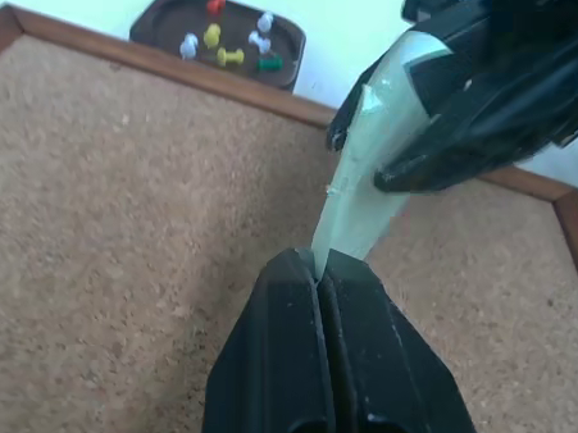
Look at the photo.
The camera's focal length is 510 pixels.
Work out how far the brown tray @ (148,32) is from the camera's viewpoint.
~25.1 cm
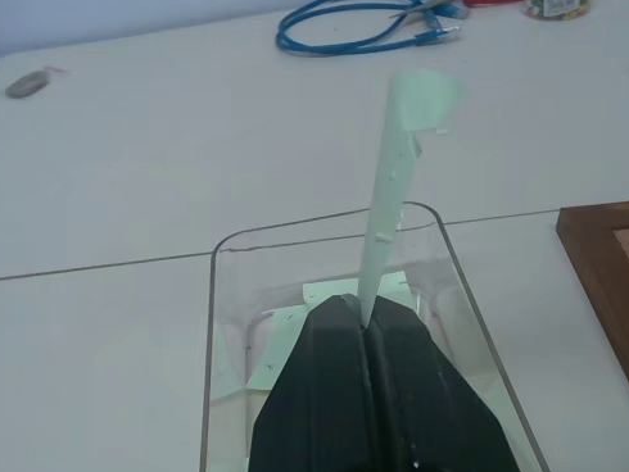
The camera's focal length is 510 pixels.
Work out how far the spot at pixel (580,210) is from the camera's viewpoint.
~26.9 cm
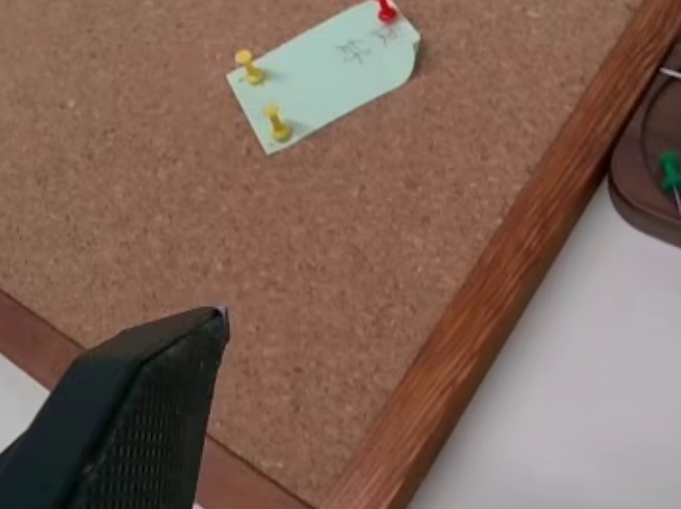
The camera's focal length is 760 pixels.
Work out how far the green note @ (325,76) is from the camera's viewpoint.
~30.1 cm
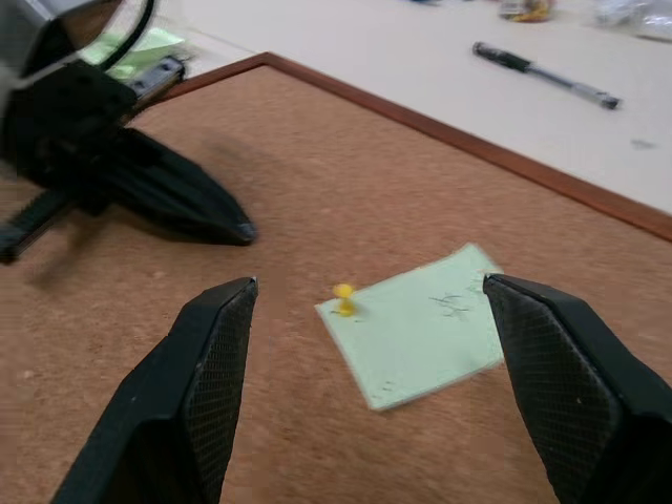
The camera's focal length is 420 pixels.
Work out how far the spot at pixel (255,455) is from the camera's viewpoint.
~12.6 cm
